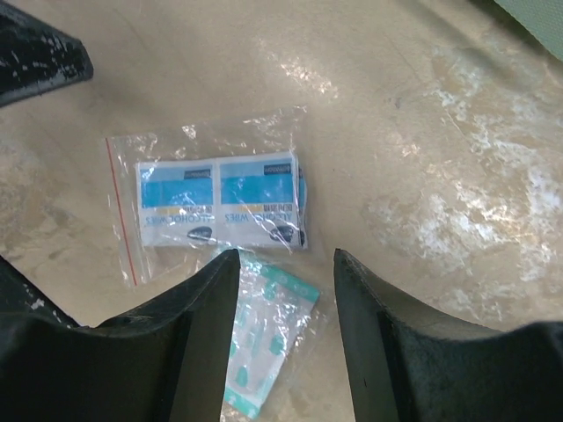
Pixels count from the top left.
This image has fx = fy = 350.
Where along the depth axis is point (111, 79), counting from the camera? Estimated at 21.5 cm.
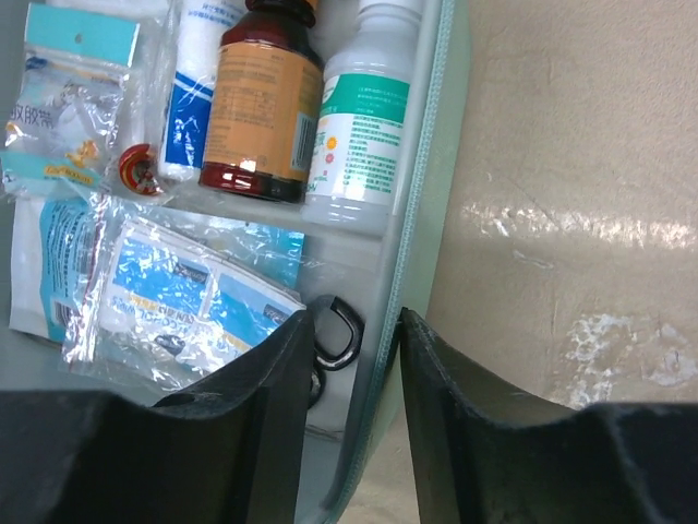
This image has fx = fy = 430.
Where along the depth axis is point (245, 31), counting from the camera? Estimated at 17.1 cm.
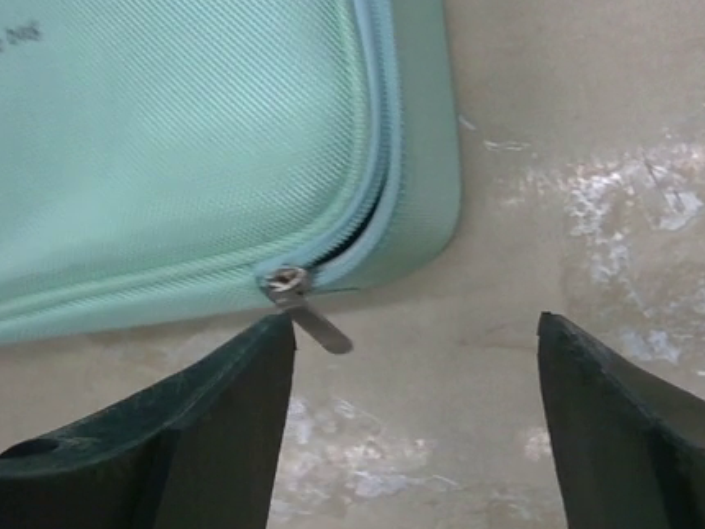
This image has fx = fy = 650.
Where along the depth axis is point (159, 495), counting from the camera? Estimated at 7.9 cm.
